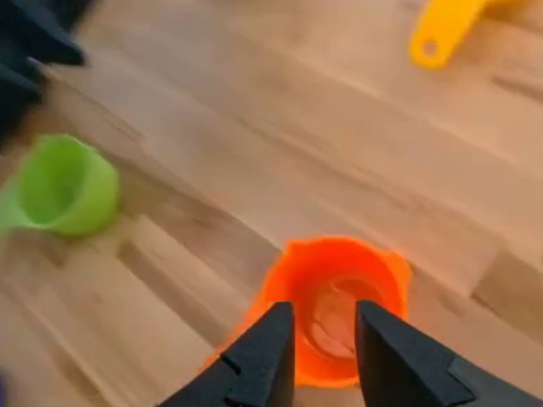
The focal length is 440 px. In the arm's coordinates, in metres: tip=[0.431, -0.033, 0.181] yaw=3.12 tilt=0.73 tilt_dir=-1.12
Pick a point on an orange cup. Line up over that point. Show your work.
Orange cup: at (330, 271)
Spot straight below the gripper: (416, 348)
Offset right in the picture ≈ -0.047 m
Offset up in the picture ≈ 0.048 m
Picture right, in the arm's axes = (cos(yaw), sin(yaw)) = (cos(3.12), sin(3.12)) = (-1.000, 0.022)
Picture up, in the arm's axes = (-sin(yaw), cos(yaw)) = (-0.022, -1.000)
Move = offset right × picture right + offset up × picture up = -0.047 × (-1.000, 0.022) + 0.048 × (-0.022, -1.000) = (0.046, -0.049) m
Target = tip + move = (0.431, -0.033) + (0.046, -0.049) = (0.477, -0.082) m
Length of the move = √(0.046² + (-0.049)²) = 0.067 m
Lined up to begin with (within 0.02 m)? 0.067 ≥ 0.02, so no
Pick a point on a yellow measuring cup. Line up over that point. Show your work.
Yellow measuring cup: at (433, 49)
Spot straight below the gripper: (416, 348)
Offset right in the picture ≈ 0.030 m
Offset up in the picture ≈ 0.197 m
Picture right, in the arm's axes = (cos(yaw), sin(yaw)) = (cos(3.12), sin(3.12)) = (-1.000, 0.022)
Picture up, in the arm's axes = (-sin(yaw), cos(yaw)) = (-0.022, -1.000)
Move = offset right × picture right + offset up × picture up = 0.030 × (-1.000, 0.022) + 0.197 × (-0.022, -1.000) = (-0.034, -0.196) m
Target = tip + move = (0.431, -0.033) + (-0.034, -0.196) = (0.397, -0.229) m
Length of the move = √((-0.034)² + (-0.196)²) = 0.199 m
Lined up to begin with (within 0.02 m)? 0.199 ≥ 0.02, so no
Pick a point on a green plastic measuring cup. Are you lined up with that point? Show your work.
Green plastic measuring cup: at (58, 197)
Spot straight below the gripper: (416, 348)
Offset right in the picture ≈ -0.295 m
Offset up in the picture ≈ 0.134 m
Picture right, in the arm's axes = (cos(yaw), sin(yaw)) = (cos(3.12), sin(3.12)) = (-1.000, 0.022)
Picture up, in the arm's axes = (-sin(yaw), cos(yaw)) = (-0.022, -1.000)
Move = offset right × picture right + offset up × picture up = -0.295 × (-1.000, 0.022) + 0.134 × (-0.022, -1.000) = (0.292, -0.140) m
Target = tip + move = (0.431, -0.033) + (0.292, -0.140) = (0.723, -0.173) m
Length of the move = √(0.292² + (-0.140)²) = 0.324 m
Lined up (within 0.02 m)? 0.324 ≥ 0.02, so no
